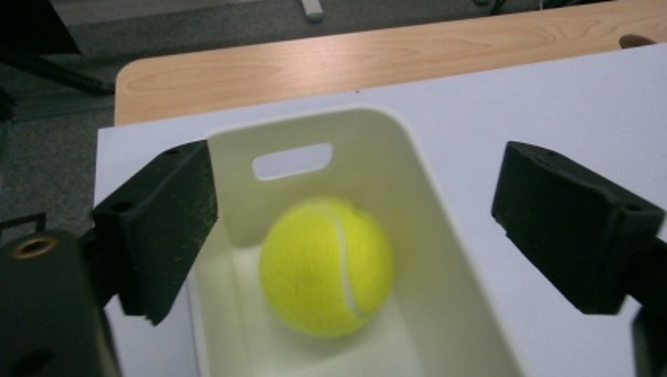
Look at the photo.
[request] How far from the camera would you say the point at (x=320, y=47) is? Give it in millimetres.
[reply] 340 millimetres
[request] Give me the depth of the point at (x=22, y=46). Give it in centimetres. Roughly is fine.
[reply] 81 centimetres
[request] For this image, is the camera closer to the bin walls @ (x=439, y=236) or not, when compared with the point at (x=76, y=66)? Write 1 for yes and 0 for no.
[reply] 1
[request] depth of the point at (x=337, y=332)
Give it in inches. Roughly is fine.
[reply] 6 inches
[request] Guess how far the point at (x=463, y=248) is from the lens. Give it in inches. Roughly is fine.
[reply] 5 inches
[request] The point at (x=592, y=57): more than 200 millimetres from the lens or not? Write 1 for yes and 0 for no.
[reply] 1
